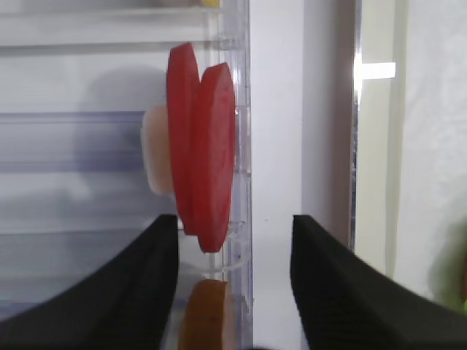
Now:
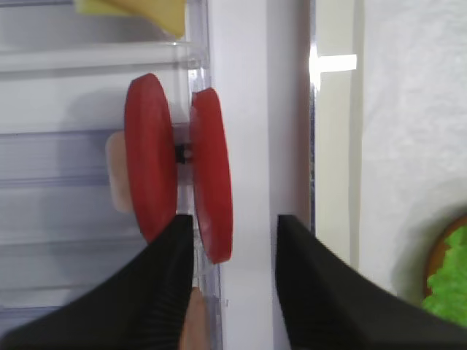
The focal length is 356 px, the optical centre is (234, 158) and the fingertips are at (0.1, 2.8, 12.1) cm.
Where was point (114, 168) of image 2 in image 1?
[150, 145]
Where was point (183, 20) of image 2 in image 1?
out of view
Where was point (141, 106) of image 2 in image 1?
[185, 74]
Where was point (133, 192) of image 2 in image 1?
[173, 171]
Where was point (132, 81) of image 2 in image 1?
[172, 50]
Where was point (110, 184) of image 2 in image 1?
[145, 163]
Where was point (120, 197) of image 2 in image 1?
[156, 178]
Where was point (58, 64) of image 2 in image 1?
[79, 39]
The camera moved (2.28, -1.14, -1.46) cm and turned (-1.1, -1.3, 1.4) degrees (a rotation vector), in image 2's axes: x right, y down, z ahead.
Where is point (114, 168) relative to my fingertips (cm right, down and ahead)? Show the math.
Same point in image 1: (150, 145)
Lens distortion: small
Corrected for the turn = (150, 145) rotated by (1.1, 1.3, -1.4) degrees = (158, 140)
Shift in x = 158 − 114 = 44 px
Pixels from centre = 158 − 234 = -76 px
Depth = (focal length × move right − pixels from centre × move ahead) ÷ shift = (356 × 2.28 − (-76) × (-1.46)) ÷ 44 = (811.68 − 110.96) ÷ 44 = 700.72 ÷ 44 = 15.9 cm
Right of the camera = (x − centre x) × depth ÷ focal length = (114 − 234) × 15.9 ÷ 356 = -5.4 cm
Down from the camera = (y − centre y) × depth ÷ focal length = (168 − 158) × 15.9 ÷ 356 = 0.4 cm
Offset = (right, down, depth) − fingertips = (-5.4, 0.4, 15.9) − (0.1, 2.8, 12.1) = (-5.5, -2.4, 3.8) cm
Between the fingers? no
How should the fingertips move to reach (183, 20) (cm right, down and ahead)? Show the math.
Same point in image 1: out of view, so can't triangulate
Depth ≈ 20.0 cm
Right of the camera = (x − centre x) × depth ÷ focal length = (183 − 234) × 20.0 ÷ 356 = -2.9 cm
Down from the camera = (y − centre y) × depth ÷ focal length = (20 − 158) × 20.0 ÷ 356 = -7.8 cm
Offset = (right, down, depth) − fingertips = (-2.9, -7.8, 20.0) − (0.1, 2.8, 12.1) = (-3.0, -10.6, 7.9) cm
Between the fingers? no
